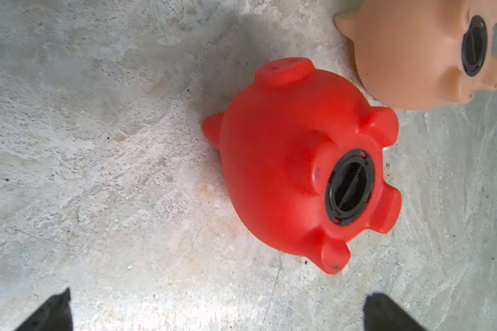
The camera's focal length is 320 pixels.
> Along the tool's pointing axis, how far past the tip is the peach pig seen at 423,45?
0.176 metres.
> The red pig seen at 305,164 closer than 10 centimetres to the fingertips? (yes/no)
Yes.
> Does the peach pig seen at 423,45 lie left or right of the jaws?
Right.
